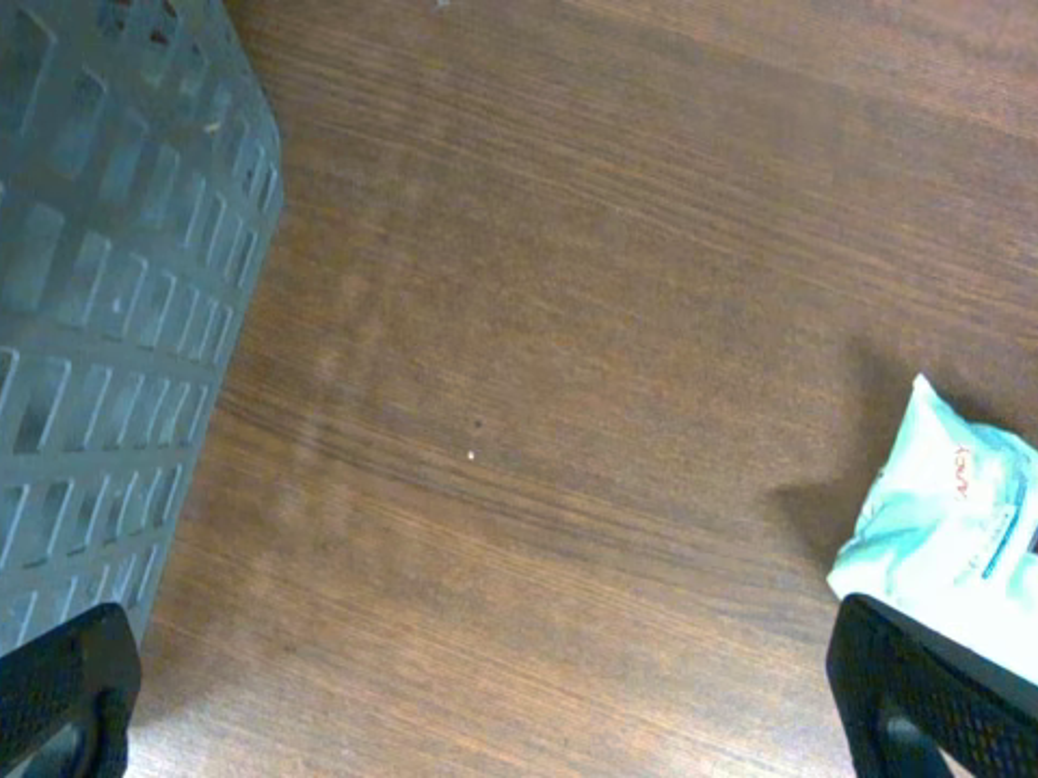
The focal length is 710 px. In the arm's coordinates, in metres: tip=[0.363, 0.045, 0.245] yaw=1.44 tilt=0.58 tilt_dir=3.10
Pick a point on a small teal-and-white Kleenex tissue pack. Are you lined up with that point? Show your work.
Small teal-and-white Kleenex tissue pack: pixel (935, 554)
Where the gripper would land: (515, 522)
Offset right in the image ≈ 0.184 m
Offset up in the image ≈ -0.009 m
Image right, in the arm's axes = (cos(yaw), sin(yaw)) = (cos(1.44), sin(1.44)) = (0.130, 0.991)
Image up, in the arm's axes = (-sin(yaw), cos(yaw)) = (-0.991, 0.130)
Move = offset right × image right + offset up × image up = 0.184 × (0.130, 0.991) + (-0.009) × (-0.991, 0.130) = (0.033, 0.181) m
Goal = tip + move = (0.363, 0.045) + (0.033, 0.181) = (0.396, 0.226) m
Length of the move = √(0.033² + 0.181²) = 0.184 m
Lined up (within 0.02 m)? 0.184 ≥ 0.02, so no
